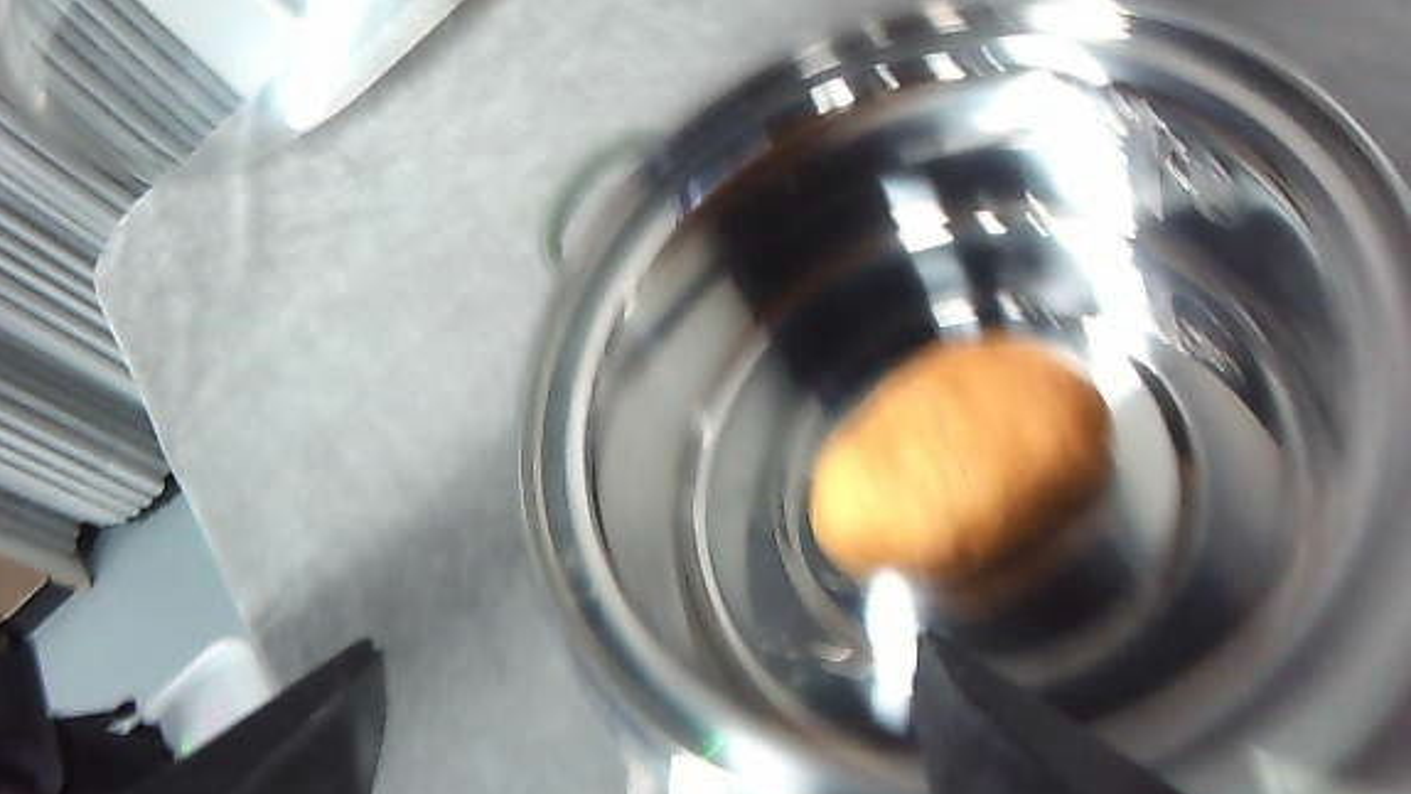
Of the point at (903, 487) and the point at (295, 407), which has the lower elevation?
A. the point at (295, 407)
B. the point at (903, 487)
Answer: A
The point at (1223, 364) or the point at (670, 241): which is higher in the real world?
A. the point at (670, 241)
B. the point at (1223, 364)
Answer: A
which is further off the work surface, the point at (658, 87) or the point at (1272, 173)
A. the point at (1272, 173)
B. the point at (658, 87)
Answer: A
